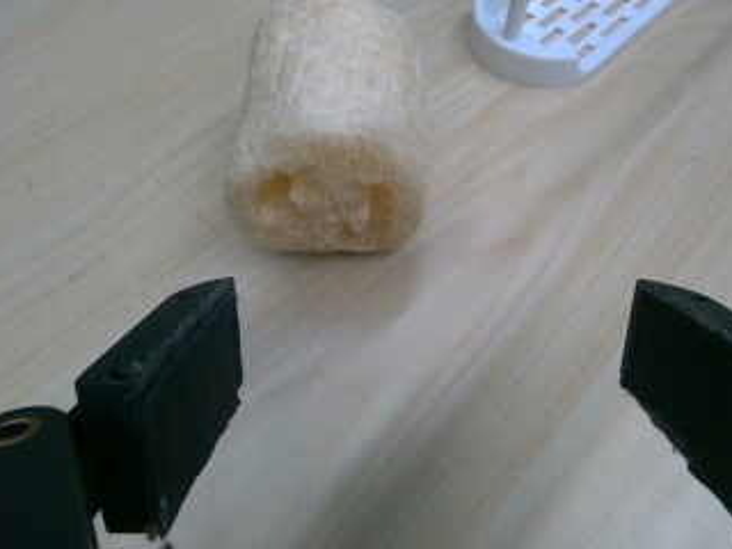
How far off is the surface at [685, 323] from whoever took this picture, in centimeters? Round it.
Around 8 centimeters
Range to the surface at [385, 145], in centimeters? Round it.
Around 14 centimeters
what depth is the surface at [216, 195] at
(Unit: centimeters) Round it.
Around 20 centimeters
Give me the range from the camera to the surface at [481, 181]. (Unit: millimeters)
Around 198 millimeters
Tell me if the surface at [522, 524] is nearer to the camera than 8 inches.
Yes
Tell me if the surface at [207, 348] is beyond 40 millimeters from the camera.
Yes
